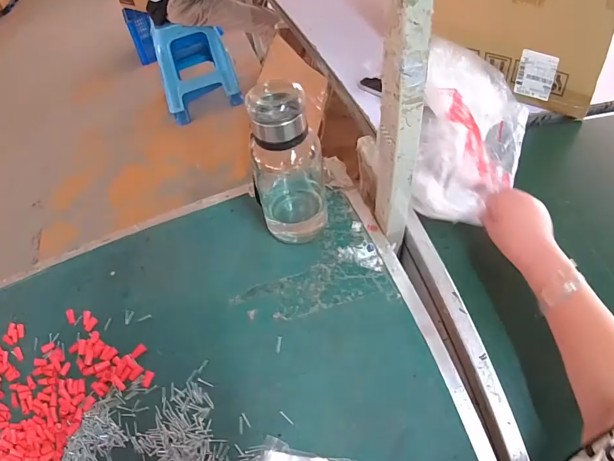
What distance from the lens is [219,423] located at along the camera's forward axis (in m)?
0.418

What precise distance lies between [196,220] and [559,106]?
2.424 ft

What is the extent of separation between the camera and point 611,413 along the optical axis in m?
0.266

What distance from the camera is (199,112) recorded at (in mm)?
1960

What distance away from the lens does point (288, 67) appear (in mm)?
1095

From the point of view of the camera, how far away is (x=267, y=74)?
1.204 meters

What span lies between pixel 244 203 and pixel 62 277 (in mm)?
330

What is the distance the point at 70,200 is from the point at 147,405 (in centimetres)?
174.1

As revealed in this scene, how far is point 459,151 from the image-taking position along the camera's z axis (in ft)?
1.562

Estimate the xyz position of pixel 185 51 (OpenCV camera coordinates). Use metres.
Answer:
(-0.598, -0.925, 1.846)

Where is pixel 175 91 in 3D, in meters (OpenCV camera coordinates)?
(-0.631, -0.694, 1.824)

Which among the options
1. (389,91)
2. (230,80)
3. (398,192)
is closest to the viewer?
(389,91)

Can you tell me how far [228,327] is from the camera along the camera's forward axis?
0.495 meters

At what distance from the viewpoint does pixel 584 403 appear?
303 mm

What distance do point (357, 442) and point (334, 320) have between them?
6.07 inches

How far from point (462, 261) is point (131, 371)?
0.460 metres

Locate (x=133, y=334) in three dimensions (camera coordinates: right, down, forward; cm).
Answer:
(-23.4, 13.8, 49.4)

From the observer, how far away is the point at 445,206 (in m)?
0.504

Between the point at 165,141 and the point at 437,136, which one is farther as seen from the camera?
the point at 165,141

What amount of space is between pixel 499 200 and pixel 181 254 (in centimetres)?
44.3

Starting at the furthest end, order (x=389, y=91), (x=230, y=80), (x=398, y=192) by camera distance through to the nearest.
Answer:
(x=230, y=80)
(x=398, y=192)
(x=389, y=91)

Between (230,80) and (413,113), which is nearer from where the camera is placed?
(413,113)
